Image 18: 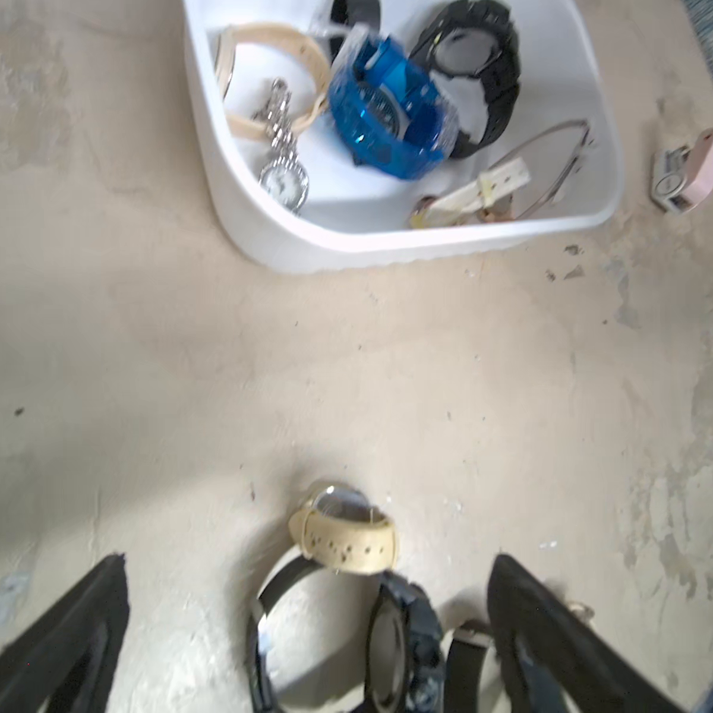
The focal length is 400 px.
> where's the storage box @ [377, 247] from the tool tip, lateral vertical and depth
26 mm to the right, then 51 mm up, then 90 mm forward.
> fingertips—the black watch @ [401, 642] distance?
93 mm.
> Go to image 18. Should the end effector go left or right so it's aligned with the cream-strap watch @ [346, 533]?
Right.
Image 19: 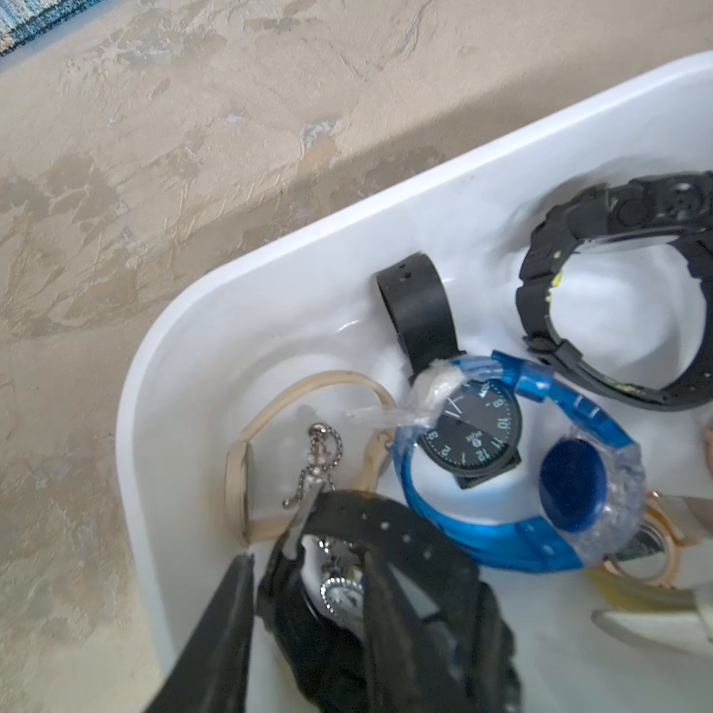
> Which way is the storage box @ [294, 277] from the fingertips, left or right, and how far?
5 mm to the left.
